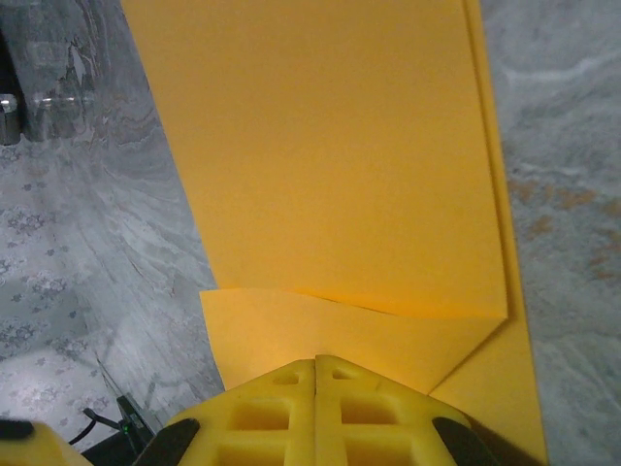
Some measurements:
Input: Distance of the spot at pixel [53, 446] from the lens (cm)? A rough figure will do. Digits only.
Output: 10
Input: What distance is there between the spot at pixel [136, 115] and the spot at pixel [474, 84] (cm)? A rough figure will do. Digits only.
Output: 14
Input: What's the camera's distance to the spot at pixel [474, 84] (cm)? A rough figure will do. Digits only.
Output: 5
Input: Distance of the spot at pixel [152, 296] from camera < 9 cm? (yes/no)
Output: No.
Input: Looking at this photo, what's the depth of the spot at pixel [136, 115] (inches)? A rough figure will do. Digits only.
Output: 6
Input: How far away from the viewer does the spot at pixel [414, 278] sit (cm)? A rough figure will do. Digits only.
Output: 6
